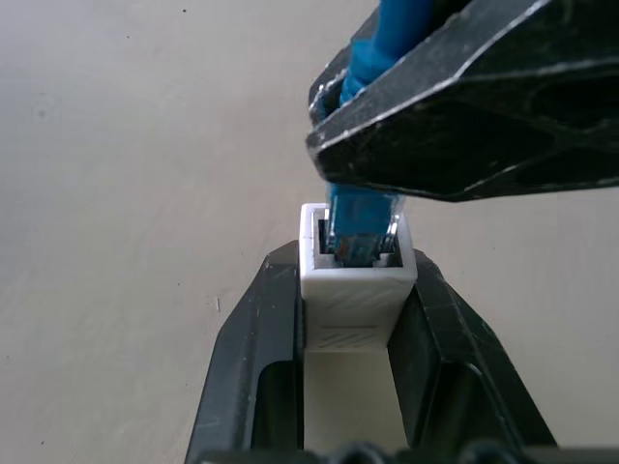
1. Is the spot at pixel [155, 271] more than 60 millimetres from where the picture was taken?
yes
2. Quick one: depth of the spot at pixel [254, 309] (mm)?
67 millimetres
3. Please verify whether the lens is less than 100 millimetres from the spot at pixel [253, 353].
yes
